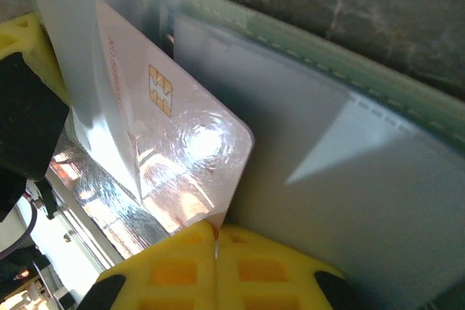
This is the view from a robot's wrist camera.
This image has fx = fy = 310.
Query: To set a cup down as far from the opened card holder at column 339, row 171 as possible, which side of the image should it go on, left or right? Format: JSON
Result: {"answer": "left"}
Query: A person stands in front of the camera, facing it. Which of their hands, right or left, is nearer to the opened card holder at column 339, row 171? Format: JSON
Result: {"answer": "left"}
